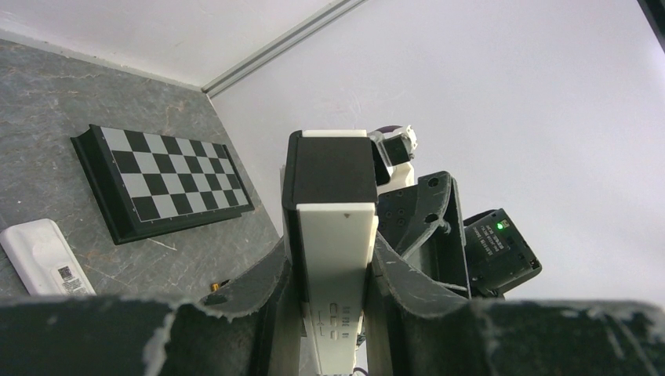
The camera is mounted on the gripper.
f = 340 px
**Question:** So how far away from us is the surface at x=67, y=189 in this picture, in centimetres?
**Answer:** Close to 40.9 cm.

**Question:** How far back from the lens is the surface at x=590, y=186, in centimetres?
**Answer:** 74.4 cm.

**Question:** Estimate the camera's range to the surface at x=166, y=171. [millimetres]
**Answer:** It's 530 mm away.

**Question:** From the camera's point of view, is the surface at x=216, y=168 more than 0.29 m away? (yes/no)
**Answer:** Yes.

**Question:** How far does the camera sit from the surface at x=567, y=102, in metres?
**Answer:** 0.734 m or so.

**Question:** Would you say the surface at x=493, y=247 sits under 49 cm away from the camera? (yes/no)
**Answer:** Yes.

